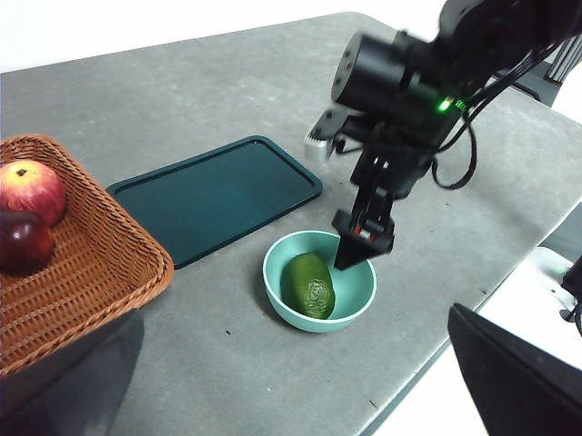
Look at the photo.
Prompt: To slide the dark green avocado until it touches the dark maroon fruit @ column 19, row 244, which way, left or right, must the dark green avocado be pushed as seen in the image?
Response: Left

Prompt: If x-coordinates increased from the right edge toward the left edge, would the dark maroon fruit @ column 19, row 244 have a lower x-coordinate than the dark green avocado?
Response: No

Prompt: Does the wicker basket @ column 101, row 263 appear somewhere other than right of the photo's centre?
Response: Yes

